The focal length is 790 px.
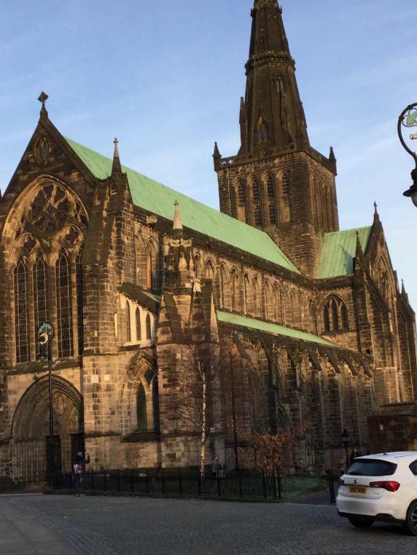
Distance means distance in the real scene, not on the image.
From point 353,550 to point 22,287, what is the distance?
32.0 meters

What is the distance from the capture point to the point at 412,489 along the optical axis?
1449 centimetres

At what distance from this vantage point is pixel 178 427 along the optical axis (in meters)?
35.4

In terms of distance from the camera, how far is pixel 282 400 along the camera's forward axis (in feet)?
148

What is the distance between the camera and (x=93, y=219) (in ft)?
129

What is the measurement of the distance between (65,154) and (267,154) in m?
27.6

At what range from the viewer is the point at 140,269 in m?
41.4

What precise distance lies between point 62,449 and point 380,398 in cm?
2709

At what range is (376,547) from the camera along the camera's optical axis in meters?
13.2

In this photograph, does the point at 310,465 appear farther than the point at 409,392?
No

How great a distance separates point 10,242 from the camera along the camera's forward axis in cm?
4296

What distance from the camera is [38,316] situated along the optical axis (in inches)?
1631

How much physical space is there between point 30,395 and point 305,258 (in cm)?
2994

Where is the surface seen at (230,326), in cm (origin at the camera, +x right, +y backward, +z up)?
(118, -4204, -262)

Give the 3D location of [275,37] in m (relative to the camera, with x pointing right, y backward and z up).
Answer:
(5.82, -68.84, 20.73)

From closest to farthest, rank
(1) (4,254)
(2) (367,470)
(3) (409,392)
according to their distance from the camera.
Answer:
1. (2) (367,470)
2. (1) (4,254)
3. (3) (409,392)

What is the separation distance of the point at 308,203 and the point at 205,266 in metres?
19.3

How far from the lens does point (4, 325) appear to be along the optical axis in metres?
41.5

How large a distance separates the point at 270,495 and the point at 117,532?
11.0m

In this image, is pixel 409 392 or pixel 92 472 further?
pixel 409 392

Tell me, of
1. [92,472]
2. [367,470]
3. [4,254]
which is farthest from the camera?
[4,254]

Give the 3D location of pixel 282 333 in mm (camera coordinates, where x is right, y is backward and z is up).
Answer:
(4797, -51323, -3664)

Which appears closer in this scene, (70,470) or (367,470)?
(367,470)
